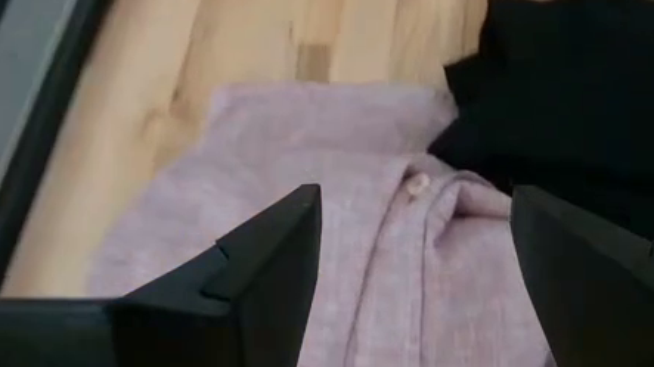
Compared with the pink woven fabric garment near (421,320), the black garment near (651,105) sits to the right in the photo.
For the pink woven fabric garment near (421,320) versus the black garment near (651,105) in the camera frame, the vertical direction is down.
